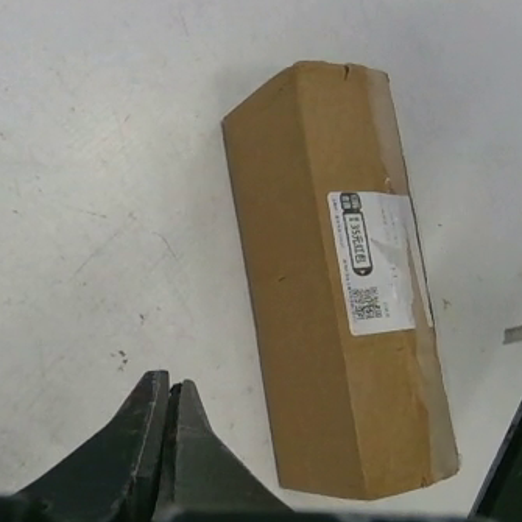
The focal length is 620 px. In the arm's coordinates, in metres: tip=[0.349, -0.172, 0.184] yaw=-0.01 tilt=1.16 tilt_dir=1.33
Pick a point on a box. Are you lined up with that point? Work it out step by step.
Box: pixel (360, 424)
Going straight down, the gripper lands at: (21, 421)
Gap right in the picture ≈ 0.151 m
Gap up in the picture ≈ 0.002 m
Picture right, in the arm's axes = (cos(yaw), sin(yaw)) = (cos(-0.01), sin(-0.01)) = (1.000, -0.010)
Picture up, in the arm's axes = (-sin(yaw), cos(yaw)) = (0.010, 1.000)
Move = gap right × picture right + gap up × picture up = 0.151 × (1.000, -0.010) + 0.002 × (0.010, 1.000) = (0.151, 0.000) m
New position = tip + move = (0.349, -0.172) + (0.151, 0.000) = (0.500, -0.172) m
Length of the move = √(0.151² + 0.000²) = 0.151 m
Lined up (within 0.02 m)? 0.151 ≥ 0.02, so no
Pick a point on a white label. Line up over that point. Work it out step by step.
White label: pixel (371, 222)
Going straight down, the gripper lands at: (21, 421)
Gap right in the picture ≈ 0.160 m
Gap up in the picture ≈ 0.108 m
Picture right, in the arm's axes = (cos(yaw), sin(yaw)) = (cos(-0.01), sin(-0.01)) = (1.000, -0.010)
Picture up, in the arm's axes = (-sin(yaw), cos(yaw)) = (0.010, 1.000)
Move = gap right × picture right + gap up × picture up = 0.160 × (1.000, -0.010) + 0.108 × (0.010, 1.000) = (0.161, 0.106) m
New position = tip + move = (0.349, -0.172) + (0.161, 0.106) = (0.510, -0.066) m
Length of the move = √(0.161² + 0.106²) = 0.193 m
Lined up before moving (within 0.02 m)? 0.193 ≥ 0.02, so no
